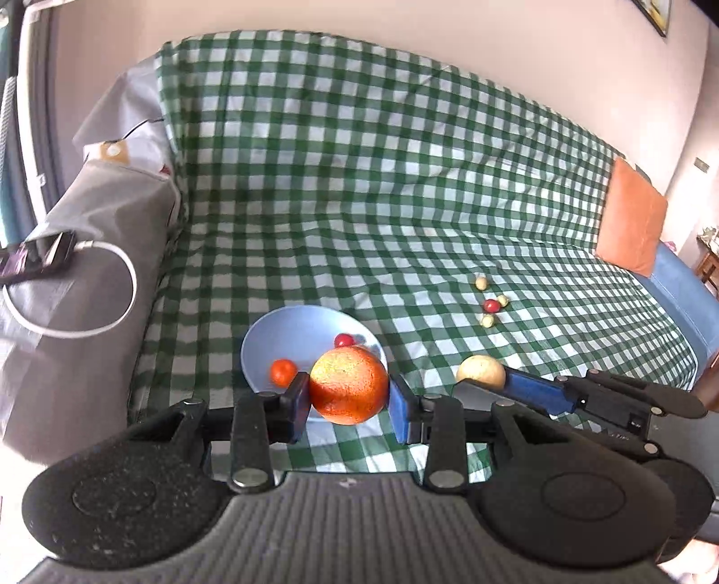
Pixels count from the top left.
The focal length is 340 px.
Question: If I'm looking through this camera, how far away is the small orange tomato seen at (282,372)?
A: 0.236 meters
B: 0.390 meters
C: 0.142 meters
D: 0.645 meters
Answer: B

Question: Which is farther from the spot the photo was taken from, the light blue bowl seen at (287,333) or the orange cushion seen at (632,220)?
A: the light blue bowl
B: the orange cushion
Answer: B

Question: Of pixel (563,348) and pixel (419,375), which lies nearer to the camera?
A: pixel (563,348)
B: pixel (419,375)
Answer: B

